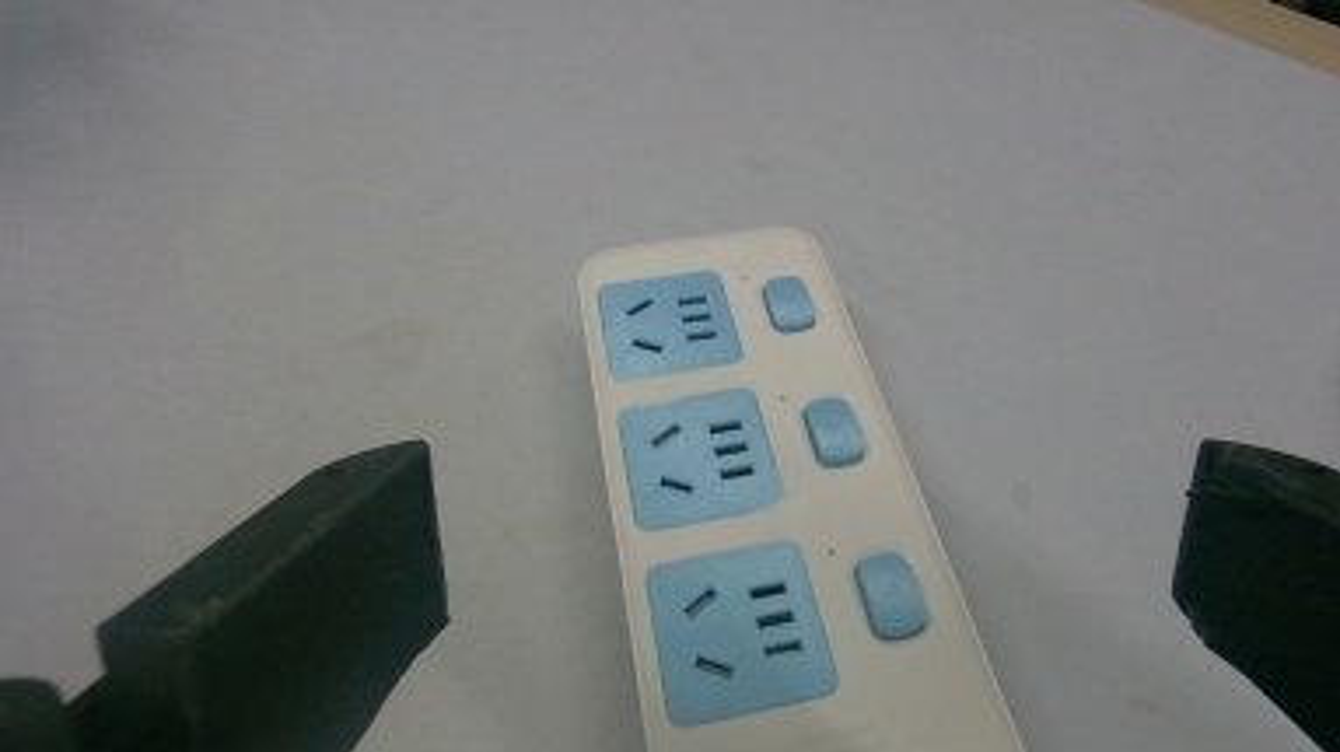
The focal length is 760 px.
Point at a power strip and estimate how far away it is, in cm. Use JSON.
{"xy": [781, 540], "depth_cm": 16.6}
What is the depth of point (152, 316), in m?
0.236
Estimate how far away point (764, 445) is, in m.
0.180
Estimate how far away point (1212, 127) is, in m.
0.304
